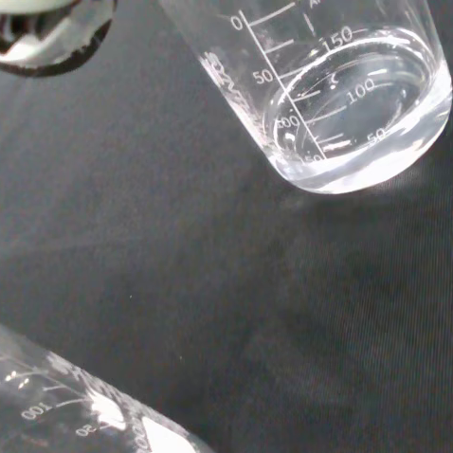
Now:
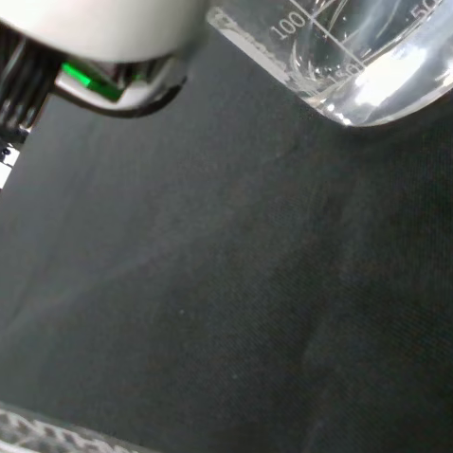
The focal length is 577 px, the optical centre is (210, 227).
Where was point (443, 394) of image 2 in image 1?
[341, 394]
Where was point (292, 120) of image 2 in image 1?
[245, 165]
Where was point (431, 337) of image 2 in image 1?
[338, 357]
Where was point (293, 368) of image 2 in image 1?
[232, 359]
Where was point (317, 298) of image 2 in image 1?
[256, 312]
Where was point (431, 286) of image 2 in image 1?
[342, 323]
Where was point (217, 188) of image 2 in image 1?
[169, 199]
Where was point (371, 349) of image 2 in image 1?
[295, 356]
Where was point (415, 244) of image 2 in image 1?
[334, 292]
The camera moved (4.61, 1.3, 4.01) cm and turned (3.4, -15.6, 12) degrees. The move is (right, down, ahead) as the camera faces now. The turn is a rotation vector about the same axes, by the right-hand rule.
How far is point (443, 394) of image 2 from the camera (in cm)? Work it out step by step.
Match in image 1: (341, 394)
Lens distortion: small
With the camera's turn undone = (341, 394) rotated by (-3.4, 15.6, -12) degrees = (568, 401)
Shift in x = 568 - 443 = 125 px
Pixels from centre = 568 - 210 = 358 px
Depth = (focal length * move right - pixels from centre * move ahead) / shift = (577 * 4.61 - 358 * 4.01) / 125 = (2659.97 - 1435.58) / 125 = 1224.39 / 125 = 9.8 cm
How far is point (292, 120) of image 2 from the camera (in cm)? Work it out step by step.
Match in image 1: (245, 165)
Lens distortion: small
With the camera's turn undone = (245, 165) rotated by (-3.4, 15.6, -12) degrees = (397, 174)
Shift in x = 397 - 292 = 105 px
Pixels from centre = 397 - 210 = 187 px
Depth = (focal length * move right - pixels from centre * move ahead) / shift = (577 * 4.61 - 187 * 4.01) / 105 = (2659.97 - 749.87) / 105 = 1910.1 / 105 = 18.2 cm
